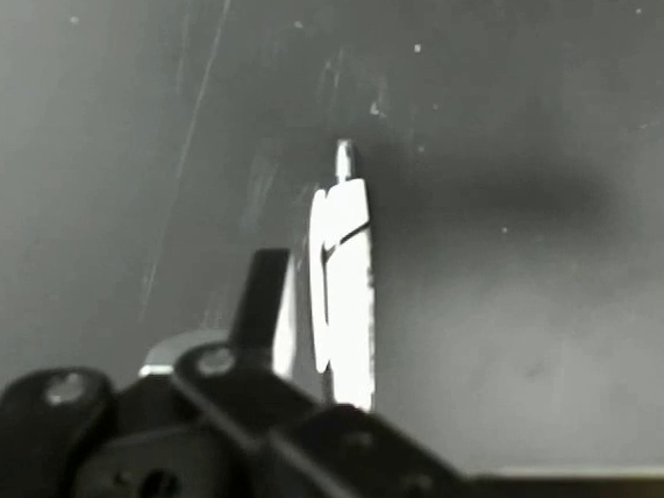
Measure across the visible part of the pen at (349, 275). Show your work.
Real span ≈ 1.5 cm
Endpoints: (311, 277), (371, 274)
Span in the image = √((371 - 311)² + (277 - 274)²) = 60 px
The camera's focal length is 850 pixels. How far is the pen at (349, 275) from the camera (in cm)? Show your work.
Distance = focal length × real span / span in the image = 850 × 1.5 / 60 = 21.2 cm
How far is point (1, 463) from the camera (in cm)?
9.5
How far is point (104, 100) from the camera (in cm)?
20.4
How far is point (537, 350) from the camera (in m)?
0.223
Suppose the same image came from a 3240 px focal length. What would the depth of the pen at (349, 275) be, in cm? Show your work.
Distance = focal length × real span / span in the image = 3240 × 1.5 / 60 = 81.0 cm
